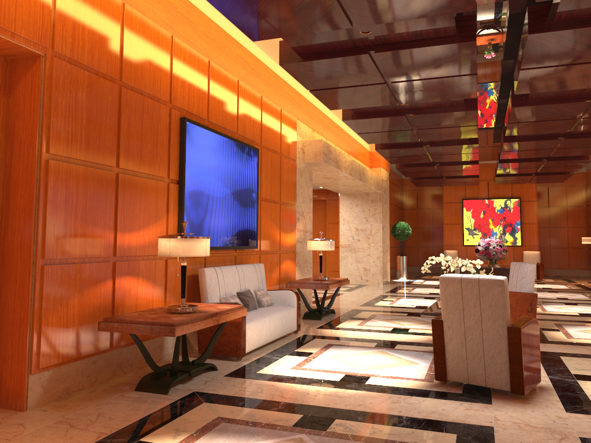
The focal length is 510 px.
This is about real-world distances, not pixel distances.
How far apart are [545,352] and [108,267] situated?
4768 mm

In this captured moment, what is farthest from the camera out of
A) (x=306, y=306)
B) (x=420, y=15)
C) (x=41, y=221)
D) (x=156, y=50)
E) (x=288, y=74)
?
(x=288, y=74)

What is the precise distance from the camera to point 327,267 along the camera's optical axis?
56.1ft

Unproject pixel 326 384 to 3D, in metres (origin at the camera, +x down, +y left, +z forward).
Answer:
(1.59, -0.27, 4.42)

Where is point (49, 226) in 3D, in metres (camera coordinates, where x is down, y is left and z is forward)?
(0.20, 1.86, 3.86)

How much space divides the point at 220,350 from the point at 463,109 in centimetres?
526

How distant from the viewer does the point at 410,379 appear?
4.59 metres

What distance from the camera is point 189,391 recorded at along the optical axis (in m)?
4.20

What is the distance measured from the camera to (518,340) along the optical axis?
398 cm

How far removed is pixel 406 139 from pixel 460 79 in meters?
3.78

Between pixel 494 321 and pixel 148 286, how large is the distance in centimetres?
317

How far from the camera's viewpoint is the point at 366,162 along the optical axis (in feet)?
49.3

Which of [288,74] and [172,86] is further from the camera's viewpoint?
[288,74]

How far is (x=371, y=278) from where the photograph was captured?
50.0ft

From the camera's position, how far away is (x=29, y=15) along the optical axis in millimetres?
3734

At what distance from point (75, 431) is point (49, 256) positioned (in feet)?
4.21

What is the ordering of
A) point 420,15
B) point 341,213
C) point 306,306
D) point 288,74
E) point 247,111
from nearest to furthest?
point 420,15
point 247,111
point 306,306
point 288,74
point 341,213

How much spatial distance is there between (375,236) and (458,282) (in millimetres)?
11083

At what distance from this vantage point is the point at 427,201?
21.6m

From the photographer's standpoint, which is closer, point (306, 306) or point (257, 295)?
point (257, 295)

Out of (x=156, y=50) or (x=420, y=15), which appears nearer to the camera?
(x=420, y=15)

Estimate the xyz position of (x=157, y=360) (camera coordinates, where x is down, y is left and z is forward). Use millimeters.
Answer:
(1619, 1400, 5180)

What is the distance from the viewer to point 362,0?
4.35 meters
